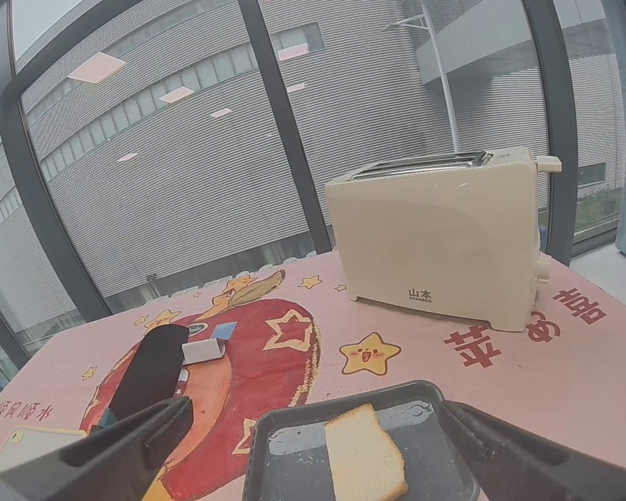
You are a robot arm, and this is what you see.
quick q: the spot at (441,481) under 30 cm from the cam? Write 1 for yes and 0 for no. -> 1
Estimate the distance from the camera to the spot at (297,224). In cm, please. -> about 126.3 cm
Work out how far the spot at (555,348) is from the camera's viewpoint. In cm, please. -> about 18.0 cm
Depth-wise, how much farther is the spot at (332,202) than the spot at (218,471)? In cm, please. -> about 13.9 cm
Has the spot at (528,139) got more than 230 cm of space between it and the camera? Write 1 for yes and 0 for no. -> 0
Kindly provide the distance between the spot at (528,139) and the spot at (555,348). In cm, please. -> about 141.9 cm
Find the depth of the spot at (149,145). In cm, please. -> about 110.8 cm
